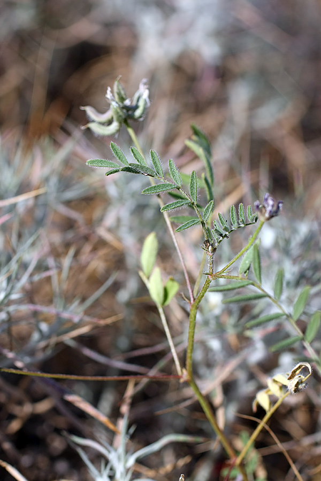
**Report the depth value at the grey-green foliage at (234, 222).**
5.7 inches

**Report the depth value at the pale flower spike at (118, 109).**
6.3 inches

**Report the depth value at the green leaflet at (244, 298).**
6.7 inches

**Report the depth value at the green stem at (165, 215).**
6.5 inches

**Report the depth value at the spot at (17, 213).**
8.7 inches

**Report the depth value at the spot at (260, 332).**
8.1 inches

